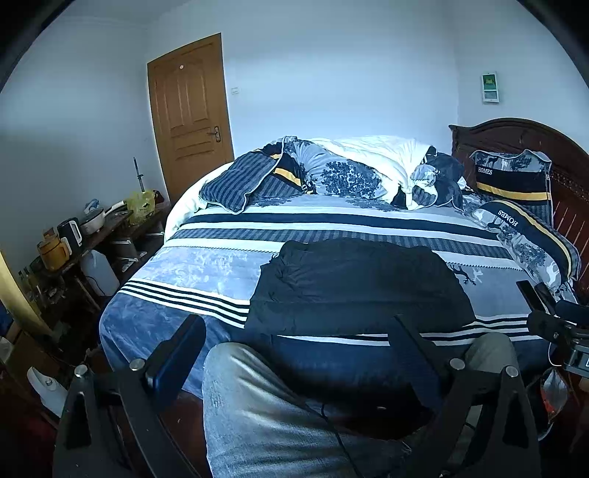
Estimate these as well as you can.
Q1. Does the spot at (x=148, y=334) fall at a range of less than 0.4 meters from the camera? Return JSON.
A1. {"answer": false}

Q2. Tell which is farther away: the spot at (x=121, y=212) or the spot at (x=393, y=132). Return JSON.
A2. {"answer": "spot at (x=393, y=132)"}

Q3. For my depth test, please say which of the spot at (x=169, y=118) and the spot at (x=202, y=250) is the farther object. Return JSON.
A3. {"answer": "spot at (x=169, y=118)"}

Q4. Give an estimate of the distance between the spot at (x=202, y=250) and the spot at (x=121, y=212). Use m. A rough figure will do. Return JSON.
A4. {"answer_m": 1.2}

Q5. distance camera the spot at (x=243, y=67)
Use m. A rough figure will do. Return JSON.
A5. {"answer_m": 1.6}

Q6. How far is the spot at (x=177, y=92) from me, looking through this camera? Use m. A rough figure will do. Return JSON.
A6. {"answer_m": 1.8}

